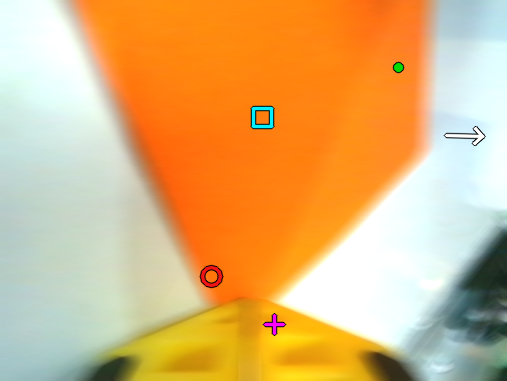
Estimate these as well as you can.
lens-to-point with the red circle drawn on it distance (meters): 0.083
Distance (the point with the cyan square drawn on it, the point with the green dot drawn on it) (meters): 0.056
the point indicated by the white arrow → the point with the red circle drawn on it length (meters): 0.171
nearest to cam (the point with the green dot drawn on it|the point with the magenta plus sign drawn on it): point with the magenta plus sign drawn on it
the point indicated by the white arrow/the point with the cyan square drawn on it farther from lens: point indicated by the white arrow
